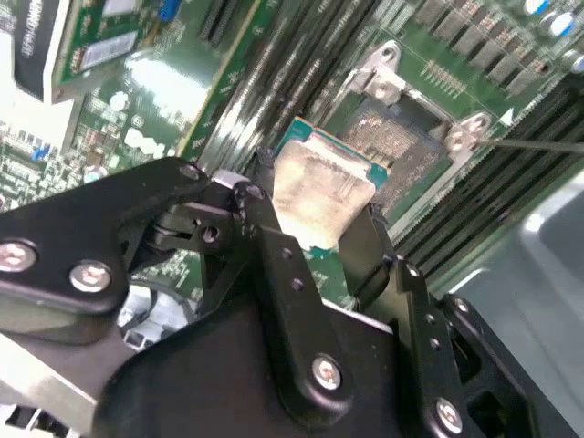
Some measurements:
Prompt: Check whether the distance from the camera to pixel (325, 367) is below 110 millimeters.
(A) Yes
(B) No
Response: (A) Yes

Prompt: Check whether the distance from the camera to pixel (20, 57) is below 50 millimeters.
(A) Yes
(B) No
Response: (B) No

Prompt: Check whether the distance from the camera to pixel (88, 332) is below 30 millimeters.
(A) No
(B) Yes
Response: (A) No

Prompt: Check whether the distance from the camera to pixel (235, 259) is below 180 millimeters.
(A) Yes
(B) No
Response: (A) Yes

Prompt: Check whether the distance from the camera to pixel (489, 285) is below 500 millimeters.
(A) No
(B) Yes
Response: (B) Yes

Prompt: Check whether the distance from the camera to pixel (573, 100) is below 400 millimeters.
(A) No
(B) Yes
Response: (B) Yes

